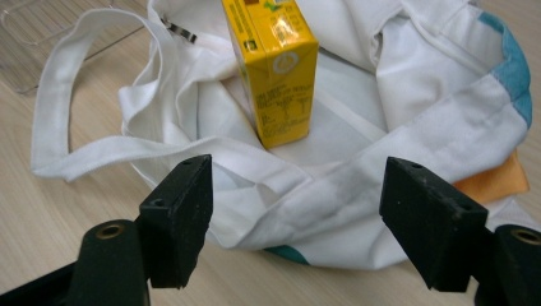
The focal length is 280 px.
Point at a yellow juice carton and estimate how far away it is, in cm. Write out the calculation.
Position in the image: (274, 42)
Endpoints: (243, 75), (316, 54)
Apparent size = √((316 - 243)² + (75 - 54)²) = 76 px
Physical size ≈ 4.2 cm
Depth = focal length × physical size / apparent size = 280 × 4.2 / 76 = 15.5 cm
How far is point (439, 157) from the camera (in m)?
0.155
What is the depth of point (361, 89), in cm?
26.4
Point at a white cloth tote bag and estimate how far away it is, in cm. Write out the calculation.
Position in the image: (421, 100)
Endpoints: (33, 134), (525, 134)
Apparent size = 525 - 33 = 492 px
Physical size ≈ 33.8 cm
Depth = focal length × physical size / apparent size = 280 × 33.8 / 492 = 19.2 cm
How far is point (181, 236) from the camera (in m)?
0.071
